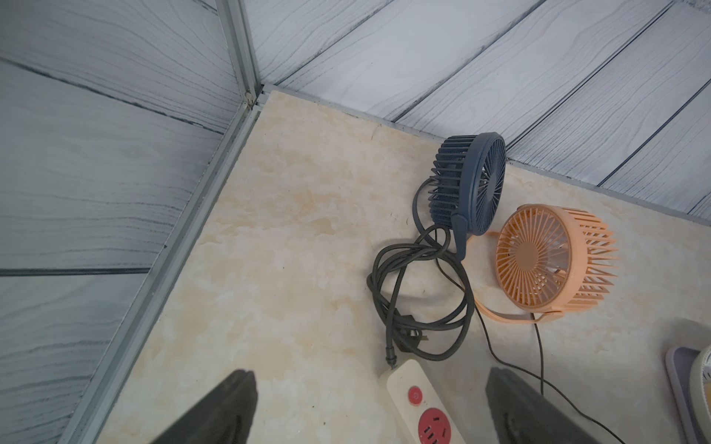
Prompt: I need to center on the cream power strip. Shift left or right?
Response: right

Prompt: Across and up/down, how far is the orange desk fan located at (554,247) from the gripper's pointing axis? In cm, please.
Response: 21.4 centimetres to the right, 4.9 centimetres down

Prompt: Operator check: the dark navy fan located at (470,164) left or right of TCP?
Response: right

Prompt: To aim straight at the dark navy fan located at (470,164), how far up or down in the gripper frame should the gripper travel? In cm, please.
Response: 2.6 centimetres up

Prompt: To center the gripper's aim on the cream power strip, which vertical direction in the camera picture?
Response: down

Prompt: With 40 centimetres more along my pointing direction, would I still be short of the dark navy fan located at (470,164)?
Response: no

